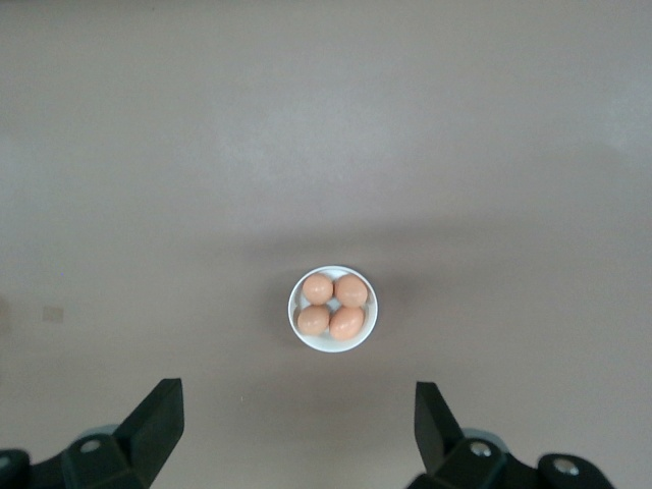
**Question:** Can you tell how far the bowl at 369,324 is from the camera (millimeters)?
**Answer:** 537 mm from the camera.

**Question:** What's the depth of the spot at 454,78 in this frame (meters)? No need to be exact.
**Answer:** It's about 0.53 m away.

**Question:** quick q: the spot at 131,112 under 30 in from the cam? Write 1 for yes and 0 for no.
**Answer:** 1

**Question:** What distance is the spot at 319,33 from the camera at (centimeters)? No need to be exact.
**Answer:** Roughly 52 cm.

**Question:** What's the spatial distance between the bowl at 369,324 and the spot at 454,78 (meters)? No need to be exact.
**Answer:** I'd say 0.35 m.

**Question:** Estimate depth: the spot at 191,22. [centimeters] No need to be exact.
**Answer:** 52 cm, roughly.

